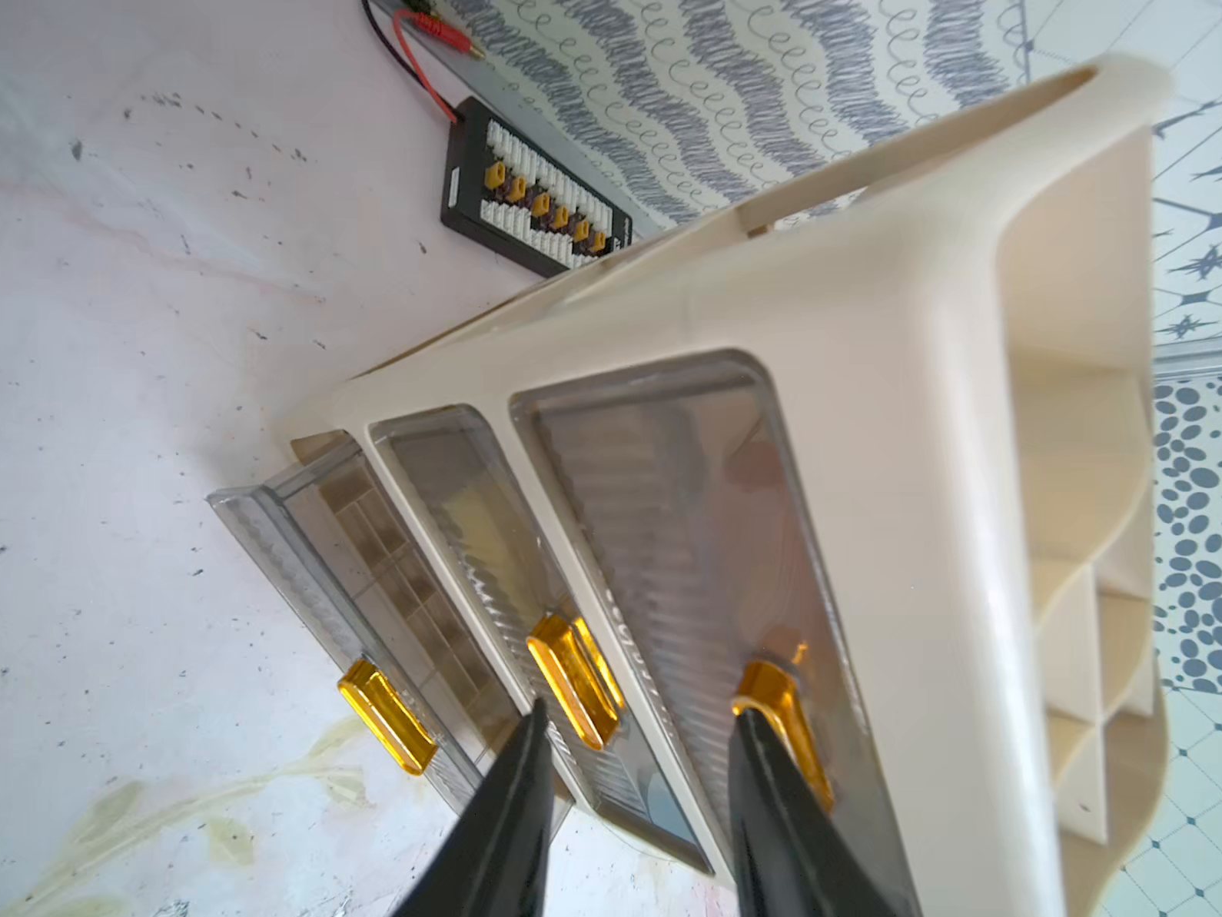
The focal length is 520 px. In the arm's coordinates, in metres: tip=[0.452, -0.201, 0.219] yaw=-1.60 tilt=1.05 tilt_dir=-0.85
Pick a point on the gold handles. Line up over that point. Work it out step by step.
Gold handles: pixel (572, 689)
Going straight down, the gripper lands at: (269, 633)
Offset right in the image ≈ 0.040 m
Offset up in the image ≈ -0.008 m
Image right, in the arm's axes = (cos(yaw), sin(yaw)) = (cos(-1.60), sin(-1.60)) = (-0.029, -1.000)
Image up, in the arm's axes = (-sin(yaw), cos(yaw)) = (1.000, -0.029)
Move = offset right × image right + offset up × image up = 0.040 × (-0.029, -1.000) + (-0.008) × (1.000, -0.029) = (-0.009, -0.040) m
Goal = tip + move = (0.452, -0.201) + (-0.009, -0.040) = (0.443, -0.241) m
Length of the move = √((-0.009)² + (-0.040)²) = 0.041 m
Lined up already (within 0.02 m)? 0.041 ≥ 0.02, so no
